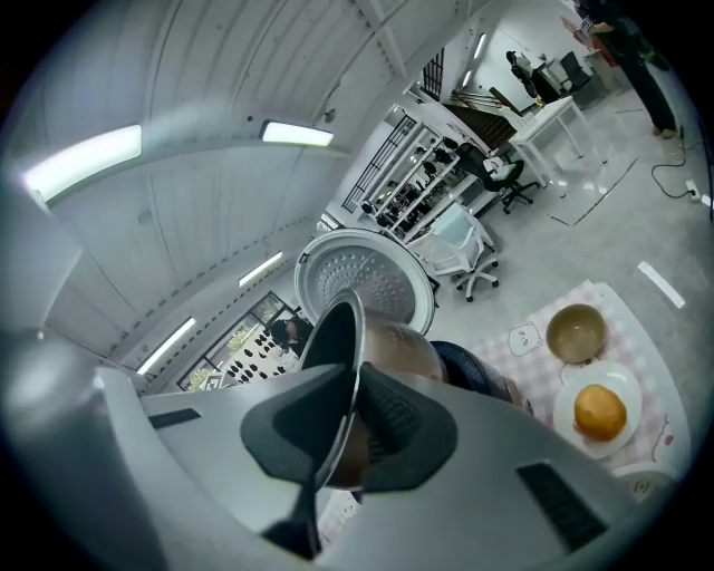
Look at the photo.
**For this image, determine the depth of the surface at 306,309. (Unit: m) No need to be exact.**
~0.4 m

**how much further back is the surface at 334,147 compared to the rice cooker at 474,371
(Unit: m) No need to be exact.**
~2.4 m

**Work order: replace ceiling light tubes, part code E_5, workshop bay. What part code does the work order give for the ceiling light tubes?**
Part code E_5

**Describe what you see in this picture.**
A gripper holds a metal pot near an open lidded appliance, with a bowl and a plate of food on a table and chairs, shelves and people in the room behind.

**Depth to the surface at 219,250, please. (Unit: m) No need to be exact.**
~2.2 m

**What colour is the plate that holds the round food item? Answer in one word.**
White

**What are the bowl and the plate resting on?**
They are on a table with a checked cloth.

